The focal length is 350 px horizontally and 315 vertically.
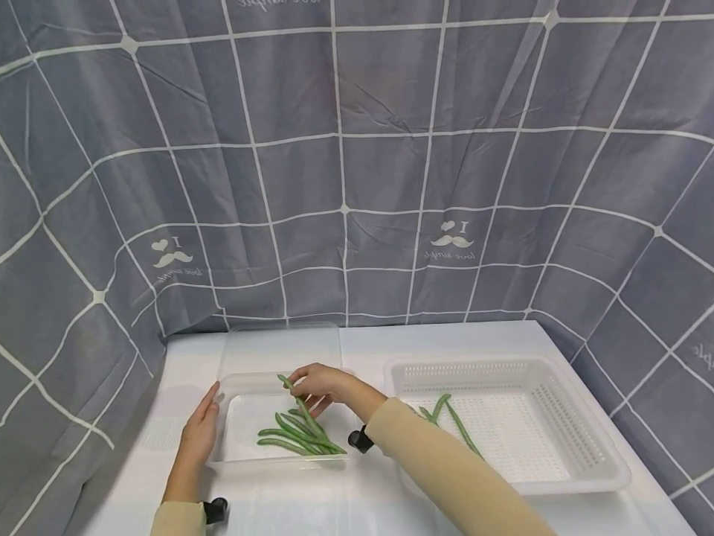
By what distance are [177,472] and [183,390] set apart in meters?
0.279

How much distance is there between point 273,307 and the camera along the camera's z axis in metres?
0.867

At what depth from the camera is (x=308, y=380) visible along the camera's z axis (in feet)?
1.936

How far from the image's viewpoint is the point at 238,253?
71.7cm

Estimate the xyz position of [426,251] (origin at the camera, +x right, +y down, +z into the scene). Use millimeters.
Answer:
(152, -39, 783)

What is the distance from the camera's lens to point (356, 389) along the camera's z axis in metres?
0.532

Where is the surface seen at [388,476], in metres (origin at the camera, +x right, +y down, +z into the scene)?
(0.055, 0.418, 0.639)

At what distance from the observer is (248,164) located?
0.606m

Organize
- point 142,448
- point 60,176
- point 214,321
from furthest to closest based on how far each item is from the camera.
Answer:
1. point 214,321
2. point 142,448
3. point 60,176

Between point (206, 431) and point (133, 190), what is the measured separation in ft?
1.609

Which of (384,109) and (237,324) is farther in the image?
(237,324)

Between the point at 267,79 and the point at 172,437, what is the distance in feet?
2.421

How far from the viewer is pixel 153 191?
63.1cm

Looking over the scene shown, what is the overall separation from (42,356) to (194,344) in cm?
44.2

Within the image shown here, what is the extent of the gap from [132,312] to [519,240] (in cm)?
81.6

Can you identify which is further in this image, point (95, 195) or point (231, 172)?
point (231, 172)

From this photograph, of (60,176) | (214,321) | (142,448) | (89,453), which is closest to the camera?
(60,176)

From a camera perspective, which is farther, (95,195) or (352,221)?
(352,221)

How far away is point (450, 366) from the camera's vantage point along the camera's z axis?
0.724m

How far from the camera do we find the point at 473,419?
71.7 cm

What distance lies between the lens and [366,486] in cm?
62.2

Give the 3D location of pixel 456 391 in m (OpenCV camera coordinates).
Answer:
(0.210, 0.292, 0.766)

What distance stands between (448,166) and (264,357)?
61.6cm
